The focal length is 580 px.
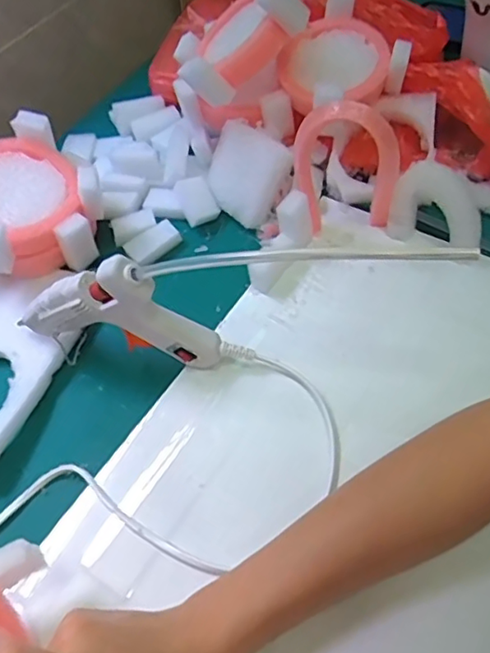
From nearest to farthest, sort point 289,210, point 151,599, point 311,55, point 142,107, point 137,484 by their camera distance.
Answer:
point 151,599, point 137,484, point 289,210, point 311,55, point 142,107

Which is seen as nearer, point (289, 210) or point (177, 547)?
point (177, 547)

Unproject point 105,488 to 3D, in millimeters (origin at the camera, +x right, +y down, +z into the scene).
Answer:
(-92, 107, 401)

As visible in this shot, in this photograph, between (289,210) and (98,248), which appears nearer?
(289,210)

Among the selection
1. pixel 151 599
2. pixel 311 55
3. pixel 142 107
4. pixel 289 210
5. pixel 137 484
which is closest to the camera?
pixel 151 599

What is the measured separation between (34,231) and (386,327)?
28.8cm

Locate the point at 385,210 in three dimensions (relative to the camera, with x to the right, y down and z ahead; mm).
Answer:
(117, -97, 475)

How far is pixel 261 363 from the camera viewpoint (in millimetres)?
433

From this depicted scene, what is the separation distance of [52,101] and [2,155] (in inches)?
12.14

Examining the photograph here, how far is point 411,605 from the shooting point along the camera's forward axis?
344 mm

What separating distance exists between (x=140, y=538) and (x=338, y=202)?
1.040 ft

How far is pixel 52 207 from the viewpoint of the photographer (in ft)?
1.584

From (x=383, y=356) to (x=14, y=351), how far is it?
28.5cm

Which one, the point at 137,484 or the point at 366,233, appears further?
the point at 366,233

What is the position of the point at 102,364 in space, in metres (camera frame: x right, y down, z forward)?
(-0.114, 0.030, 0.477)

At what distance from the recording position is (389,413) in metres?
0.407

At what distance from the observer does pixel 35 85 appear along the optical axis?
74.1cm

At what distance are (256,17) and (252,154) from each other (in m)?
0.109

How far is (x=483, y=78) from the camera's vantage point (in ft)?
1.729

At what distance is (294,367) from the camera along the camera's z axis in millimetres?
425

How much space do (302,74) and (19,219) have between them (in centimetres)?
27.1

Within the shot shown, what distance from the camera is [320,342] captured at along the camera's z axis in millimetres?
437

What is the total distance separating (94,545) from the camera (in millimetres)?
382
